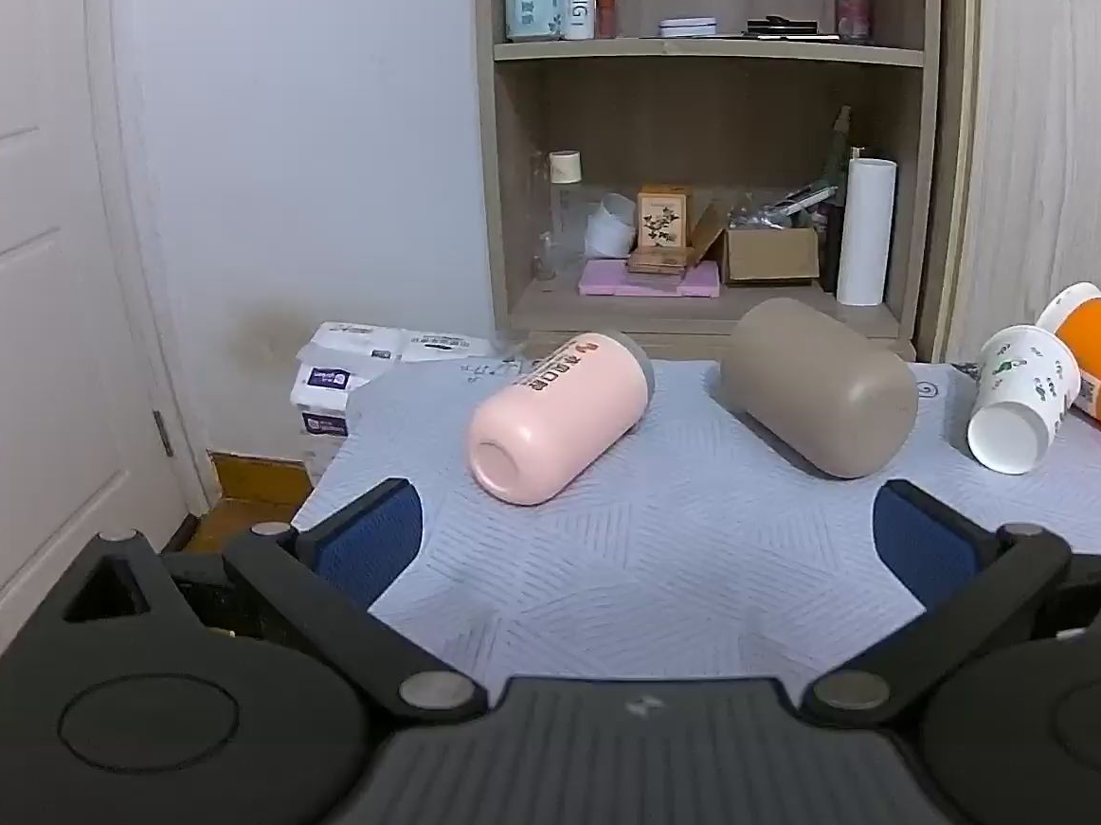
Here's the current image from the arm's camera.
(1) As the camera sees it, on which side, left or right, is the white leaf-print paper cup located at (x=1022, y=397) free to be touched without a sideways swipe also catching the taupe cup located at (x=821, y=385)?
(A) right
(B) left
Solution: A
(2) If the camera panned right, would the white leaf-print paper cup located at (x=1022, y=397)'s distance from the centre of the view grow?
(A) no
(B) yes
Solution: A
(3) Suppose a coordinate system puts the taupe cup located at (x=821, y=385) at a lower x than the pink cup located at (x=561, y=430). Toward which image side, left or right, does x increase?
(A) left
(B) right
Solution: A
